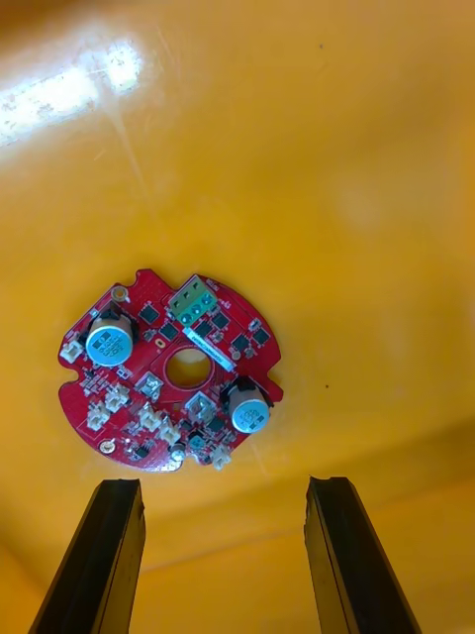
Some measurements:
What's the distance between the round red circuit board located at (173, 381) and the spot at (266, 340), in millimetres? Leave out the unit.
44
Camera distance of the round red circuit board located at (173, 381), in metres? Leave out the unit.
0.167
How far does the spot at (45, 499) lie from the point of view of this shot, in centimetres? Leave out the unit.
19.7
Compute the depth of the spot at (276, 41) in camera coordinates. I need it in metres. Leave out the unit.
0.122
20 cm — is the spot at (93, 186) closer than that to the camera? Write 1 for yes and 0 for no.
1
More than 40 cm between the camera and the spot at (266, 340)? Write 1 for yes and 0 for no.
0
